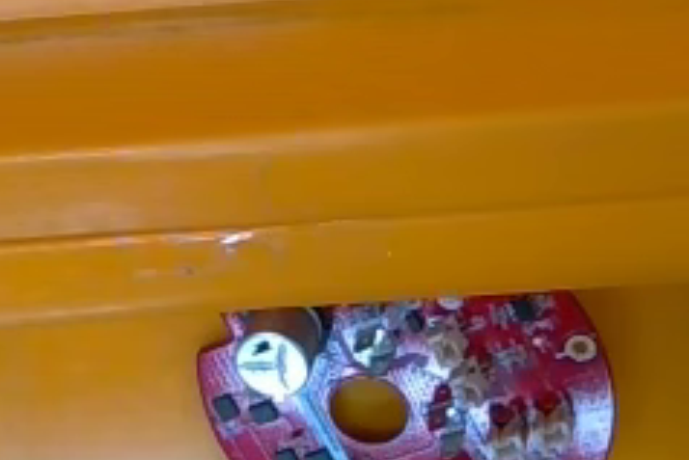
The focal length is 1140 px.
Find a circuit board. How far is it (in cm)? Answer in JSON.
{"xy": [499, 406], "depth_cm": 24.1}
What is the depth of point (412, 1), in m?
0.23
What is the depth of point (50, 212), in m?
0.18
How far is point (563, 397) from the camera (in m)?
0.24
